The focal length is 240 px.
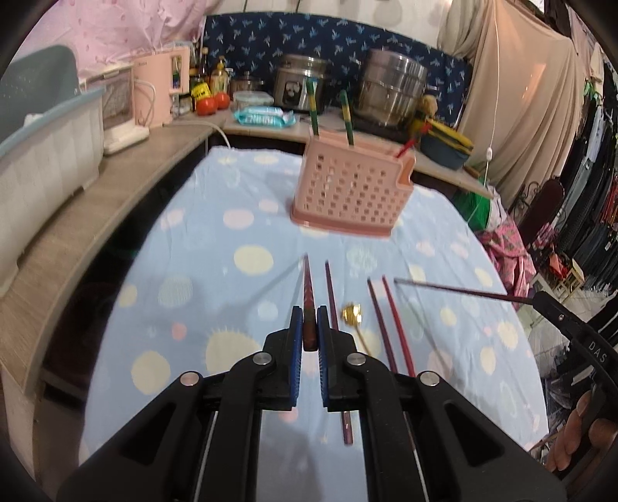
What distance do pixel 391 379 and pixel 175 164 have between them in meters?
0.52

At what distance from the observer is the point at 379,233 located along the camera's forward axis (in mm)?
409

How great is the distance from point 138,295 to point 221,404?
0.839 feet

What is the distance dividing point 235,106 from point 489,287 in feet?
3.22

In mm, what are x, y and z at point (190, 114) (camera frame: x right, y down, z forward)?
(-450, -511, 707)

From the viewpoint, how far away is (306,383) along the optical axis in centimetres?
21.4

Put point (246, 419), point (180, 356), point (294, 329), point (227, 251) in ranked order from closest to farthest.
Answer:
point (246, 419), point (294, 329), point (180, 356), point (227, 251)

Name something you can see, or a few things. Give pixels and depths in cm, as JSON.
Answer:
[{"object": "pink perforated plastic utensil basket", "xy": [352, 193], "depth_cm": 34.7}, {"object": "wooden counter", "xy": [116, 201], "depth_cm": 27.5}, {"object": "flower-shaped bowl", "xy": [352, 313], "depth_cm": 27.4}]

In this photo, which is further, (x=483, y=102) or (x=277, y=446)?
(x=483, y=102)

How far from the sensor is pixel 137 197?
0.30 meters

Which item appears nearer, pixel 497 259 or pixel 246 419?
pixel 246 419

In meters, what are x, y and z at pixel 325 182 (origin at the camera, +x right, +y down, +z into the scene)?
(0.023, -0.099, 0.333)

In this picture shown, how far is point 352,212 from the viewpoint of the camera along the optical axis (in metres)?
0.37

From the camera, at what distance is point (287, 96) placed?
2.650ft

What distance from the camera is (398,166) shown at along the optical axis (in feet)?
1.03

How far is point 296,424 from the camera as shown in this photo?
0.18 metres

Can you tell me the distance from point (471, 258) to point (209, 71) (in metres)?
1.24

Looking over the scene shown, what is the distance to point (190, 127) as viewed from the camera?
21.08 inches
